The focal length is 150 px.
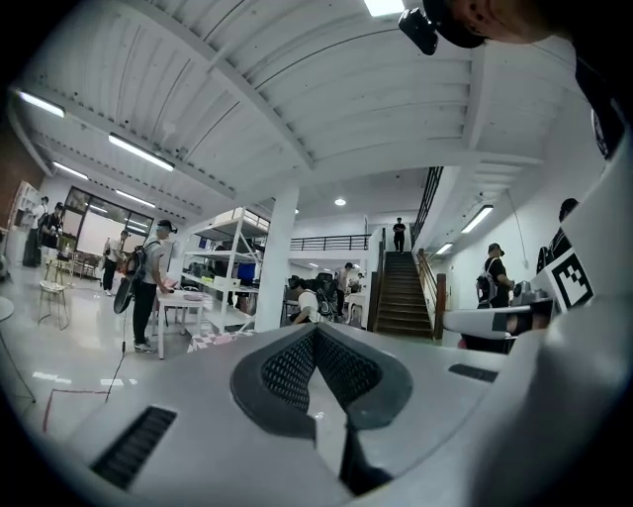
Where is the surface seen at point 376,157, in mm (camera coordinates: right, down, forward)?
(763, -1131, 1562)

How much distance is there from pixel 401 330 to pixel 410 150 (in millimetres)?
3190

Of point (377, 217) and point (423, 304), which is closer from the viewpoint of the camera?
point (423, 304)

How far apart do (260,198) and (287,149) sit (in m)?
1.231

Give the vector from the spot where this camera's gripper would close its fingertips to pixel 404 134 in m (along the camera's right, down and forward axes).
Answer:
(1.015, -1.374, 1.164)

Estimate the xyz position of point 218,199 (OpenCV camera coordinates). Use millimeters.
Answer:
(-2379, -1287, 3253)

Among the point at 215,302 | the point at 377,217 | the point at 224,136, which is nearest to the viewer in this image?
the point at 224,136

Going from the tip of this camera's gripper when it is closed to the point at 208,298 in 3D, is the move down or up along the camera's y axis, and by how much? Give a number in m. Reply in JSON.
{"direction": "down", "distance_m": 0.832}

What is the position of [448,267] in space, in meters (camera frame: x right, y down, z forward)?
(4.921, 0.616, 4.327)

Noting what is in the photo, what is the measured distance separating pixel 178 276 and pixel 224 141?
4.901 meters

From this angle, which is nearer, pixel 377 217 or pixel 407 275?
pixel 407 275

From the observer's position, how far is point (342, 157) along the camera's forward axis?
1.761m

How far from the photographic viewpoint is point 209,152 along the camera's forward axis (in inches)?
69.39

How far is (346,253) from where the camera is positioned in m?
7.173

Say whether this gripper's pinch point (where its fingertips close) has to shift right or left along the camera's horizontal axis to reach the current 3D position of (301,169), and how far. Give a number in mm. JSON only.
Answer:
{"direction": "left", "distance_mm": 191}

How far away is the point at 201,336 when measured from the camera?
3.051 feet

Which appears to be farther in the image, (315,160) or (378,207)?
(378,207)

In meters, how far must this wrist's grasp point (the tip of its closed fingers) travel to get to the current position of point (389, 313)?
3.864

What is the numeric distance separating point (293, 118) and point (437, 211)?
2904 mm

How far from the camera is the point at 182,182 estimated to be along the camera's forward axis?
2.480 m

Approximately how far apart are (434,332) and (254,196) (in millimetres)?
4316

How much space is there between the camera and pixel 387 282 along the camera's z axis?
4.409m

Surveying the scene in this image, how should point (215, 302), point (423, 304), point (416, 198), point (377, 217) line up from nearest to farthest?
point (215, 302)
point (423, 304)
point (416, 198)
point (377, 217)

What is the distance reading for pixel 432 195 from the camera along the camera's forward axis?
2899 mm

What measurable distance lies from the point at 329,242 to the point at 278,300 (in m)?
6.069

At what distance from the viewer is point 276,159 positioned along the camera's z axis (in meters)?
1.993

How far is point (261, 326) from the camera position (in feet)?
5.410
